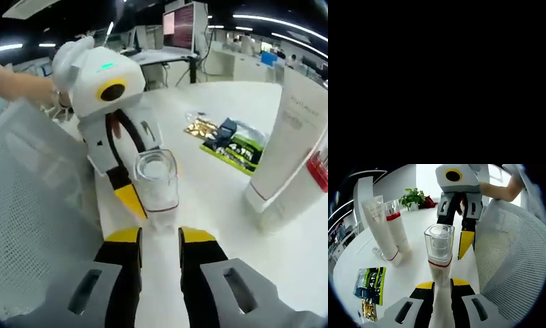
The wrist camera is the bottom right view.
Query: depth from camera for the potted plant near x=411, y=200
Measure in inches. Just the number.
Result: 28.7
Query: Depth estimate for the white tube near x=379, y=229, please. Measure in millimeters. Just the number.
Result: 108
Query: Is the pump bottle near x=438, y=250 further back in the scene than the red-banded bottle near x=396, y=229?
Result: no
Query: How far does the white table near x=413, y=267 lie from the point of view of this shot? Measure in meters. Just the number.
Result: 0.179
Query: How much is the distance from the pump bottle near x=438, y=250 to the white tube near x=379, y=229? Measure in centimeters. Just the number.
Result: 13.3
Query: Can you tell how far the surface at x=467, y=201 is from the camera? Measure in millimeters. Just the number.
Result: 106
